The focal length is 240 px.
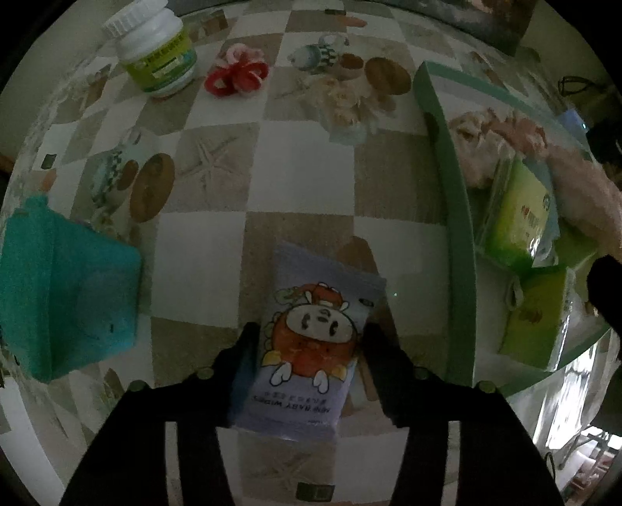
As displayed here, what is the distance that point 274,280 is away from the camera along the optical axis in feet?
0.382

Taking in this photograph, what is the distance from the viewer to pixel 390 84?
0.140m

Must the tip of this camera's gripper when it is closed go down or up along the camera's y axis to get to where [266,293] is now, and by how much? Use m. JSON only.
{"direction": "up", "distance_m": 0.021}

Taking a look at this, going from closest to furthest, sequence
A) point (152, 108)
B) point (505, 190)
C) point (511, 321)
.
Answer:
point (505, 190) → point (511, 321) → point (152, 108)

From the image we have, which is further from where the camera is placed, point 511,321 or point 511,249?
point 511,321

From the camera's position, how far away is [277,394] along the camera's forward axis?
0.100 meters

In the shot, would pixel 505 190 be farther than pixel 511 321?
No

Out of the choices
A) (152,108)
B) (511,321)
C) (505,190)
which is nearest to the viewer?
(505,190)

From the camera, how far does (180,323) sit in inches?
4.94

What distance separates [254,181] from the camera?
13.3 cm

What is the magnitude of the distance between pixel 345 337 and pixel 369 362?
17 mm

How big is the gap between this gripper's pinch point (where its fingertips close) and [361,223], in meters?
0.066

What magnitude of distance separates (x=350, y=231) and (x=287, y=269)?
4.2 cm

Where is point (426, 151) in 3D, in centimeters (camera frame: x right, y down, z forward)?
(7.9, -7.9, 13.5)

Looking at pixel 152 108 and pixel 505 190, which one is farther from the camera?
pixel 152 108

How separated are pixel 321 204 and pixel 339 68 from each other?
4.96 inches

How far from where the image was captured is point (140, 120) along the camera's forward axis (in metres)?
0.139

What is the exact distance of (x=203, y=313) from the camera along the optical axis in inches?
4.97

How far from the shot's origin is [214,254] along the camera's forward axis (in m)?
0.129

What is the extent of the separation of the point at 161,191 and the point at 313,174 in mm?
103

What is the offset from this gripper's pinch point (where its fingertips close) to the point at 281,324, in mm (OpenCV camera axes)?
(-13, -8, -22)

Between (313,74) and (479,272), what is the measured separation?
7.35 inches

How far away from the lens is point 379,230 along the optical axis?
5.14 inches

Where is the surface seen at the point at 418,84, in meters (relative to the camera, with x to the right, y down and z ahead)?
(0.081, -0.136, 0.124)

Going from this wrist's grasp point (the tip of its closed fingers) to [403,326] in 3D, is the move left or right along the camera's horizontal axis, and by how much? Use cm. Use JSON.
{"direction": "right", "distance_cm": 5.4}

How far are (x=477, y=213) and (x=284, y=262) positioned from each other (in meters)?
0.122

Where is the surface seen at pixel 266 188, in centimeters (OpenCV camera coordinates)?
(-2.5, -4.6, 13.3)
